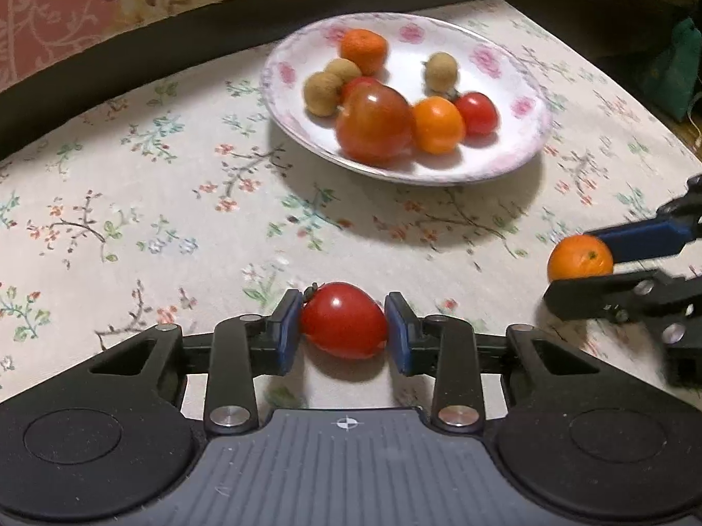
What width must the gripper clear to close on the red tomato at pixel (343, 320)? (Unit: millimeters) 33
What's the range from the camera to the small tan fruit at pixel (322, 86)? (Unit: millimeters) 225
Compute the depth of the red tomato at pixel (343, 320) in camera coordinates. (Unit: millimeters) 135
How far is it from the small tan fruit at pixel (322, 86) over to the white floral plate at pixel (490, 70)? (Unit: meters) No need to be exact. 0.13
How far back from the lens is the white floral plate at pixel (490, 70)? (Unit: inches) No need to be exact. 10
